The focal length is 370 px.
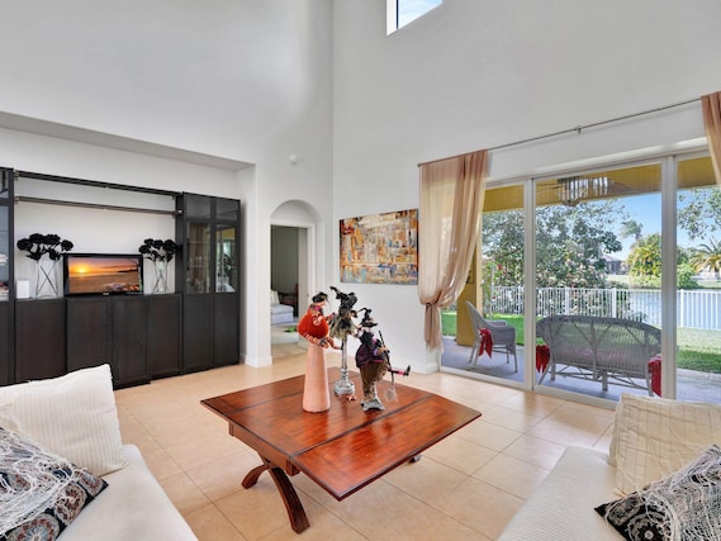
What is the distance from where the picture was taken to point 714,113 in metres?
2.97

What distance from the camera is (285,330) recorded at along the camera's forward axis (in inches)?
310

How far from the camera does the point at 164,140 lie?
4.23 metres

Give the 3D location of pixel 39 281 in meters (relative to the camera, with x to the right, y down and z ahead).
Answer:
(-3.62, 0.13, 3.97)

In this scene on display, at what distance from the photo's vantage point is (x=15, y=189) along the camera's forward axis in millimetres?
3801

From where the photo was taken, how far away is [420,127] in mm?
4832

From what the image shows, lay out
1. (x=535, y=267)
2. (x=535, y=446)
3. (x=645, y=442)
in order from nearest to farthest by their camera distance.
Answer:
(x=645, y=442), (x=535, y=446), (x=535, y=267)

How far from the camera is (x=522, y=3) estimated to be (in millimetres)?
3979

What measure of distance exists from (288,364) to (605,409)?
3.78 m

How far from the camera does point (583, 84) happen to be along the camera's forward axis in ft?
11.8

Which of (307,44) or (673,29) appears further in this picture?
(307,44)

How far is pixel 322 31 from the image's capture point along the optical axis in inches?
232

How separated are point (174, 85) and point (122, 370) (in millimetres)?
3412

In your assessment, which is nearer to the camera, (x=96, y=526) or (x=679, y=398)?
(x=96, y=526)

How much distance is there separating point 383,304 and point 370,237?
3.28 feet

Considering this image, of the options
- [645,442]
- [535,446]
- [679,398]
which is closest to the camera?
[645,442]

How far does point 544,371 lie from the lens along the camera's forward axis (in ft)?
13.6

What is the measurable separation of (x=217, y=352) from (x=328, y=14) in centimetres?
561

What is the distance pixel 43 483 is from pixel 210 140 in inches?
167

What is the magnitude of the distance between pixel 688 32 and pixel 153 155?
5541 millimetres

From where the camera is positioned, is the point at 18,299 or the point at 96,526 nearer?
the point at 96,526

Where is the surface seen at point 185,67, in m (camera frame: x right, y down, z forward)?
(-2.13, -2.46, 4.36)

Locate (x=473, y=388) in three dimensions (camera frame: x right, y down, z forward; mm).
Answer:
(1286, 1355, 4290)
